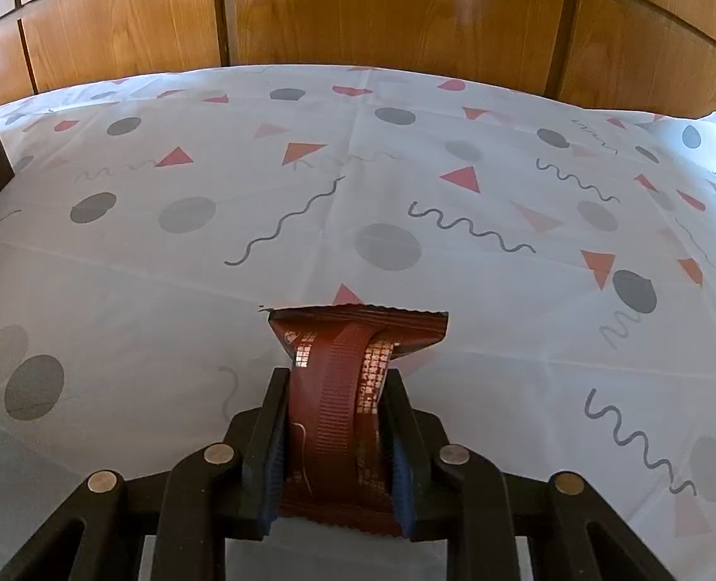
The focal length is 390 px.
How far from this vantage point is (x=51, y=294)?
0.452 ft

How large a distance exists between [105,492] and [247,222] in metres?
0.145

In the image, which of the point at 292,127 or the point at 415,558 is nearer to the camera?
the point at 415,558

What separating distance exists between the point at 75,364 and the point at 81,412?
0.073 feet

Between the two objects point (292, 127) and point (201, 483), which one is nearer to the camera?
point (201, 483)

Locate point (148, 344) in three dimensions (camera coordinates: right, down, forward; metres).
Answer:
(-0.078, 0.021, 0.129)

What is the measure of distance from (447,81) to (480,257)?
27.0cm

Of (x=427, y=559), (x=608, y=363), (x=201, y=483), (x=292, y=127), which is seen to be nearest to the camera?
(x=201, y=483)

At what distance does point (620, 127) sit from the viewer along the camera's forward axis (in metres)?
0.333

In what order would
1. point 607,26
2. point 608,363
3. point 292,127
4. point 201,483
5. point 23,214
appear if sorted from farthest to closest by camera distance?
point 607,26
point 292,127
point 23,214
point 608,363
point 201,483

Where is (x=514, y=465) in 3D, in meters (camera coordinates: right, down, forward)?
(0.050, 0.056, 0.107)

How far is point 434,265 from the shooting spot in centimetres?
16.9

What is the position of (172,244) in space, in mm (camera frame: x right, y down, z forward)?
(-87, -21, 168)

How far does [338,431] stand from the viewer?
0.288 feet

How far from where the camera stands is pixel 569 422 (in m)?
0.117

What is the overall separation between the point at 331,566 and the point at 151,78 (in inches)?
18.65

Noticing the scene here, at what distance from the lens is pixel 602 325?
5.88 inches

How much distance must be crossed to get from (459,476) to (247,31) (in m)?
0.468

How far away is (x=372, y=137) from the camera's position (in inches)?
9.82

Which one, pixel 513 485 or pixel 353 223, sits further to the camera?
pixel 353 223

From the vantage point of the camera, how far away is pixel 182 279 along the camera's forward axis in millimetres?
153

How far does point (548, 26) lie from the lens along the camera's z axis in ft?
1.017

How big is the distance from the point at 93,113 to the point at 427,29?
13.96 inches
